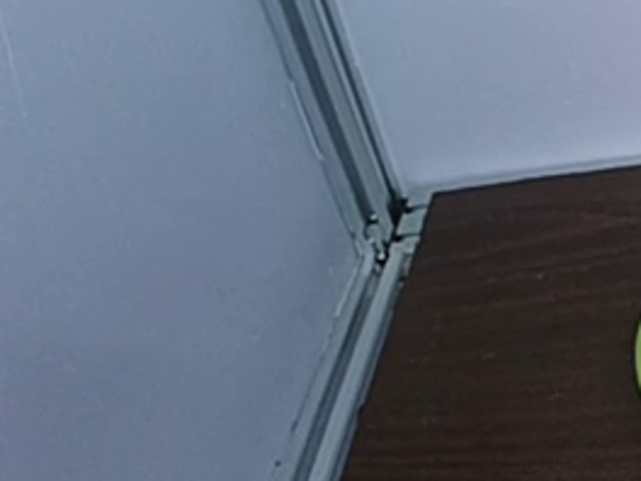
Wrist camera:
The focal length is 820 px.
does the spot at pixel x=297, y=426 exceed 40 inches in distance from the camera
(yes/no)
No
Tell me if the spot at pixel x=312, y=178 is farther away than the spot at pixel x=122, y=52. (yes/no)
Yes
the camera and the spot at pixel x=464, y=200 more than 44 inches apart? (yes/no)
No
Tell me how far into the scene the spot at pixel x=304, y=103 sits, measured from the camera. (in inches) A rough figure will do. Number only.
19
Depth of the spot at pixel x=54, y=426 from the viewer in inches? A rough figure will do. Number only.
11
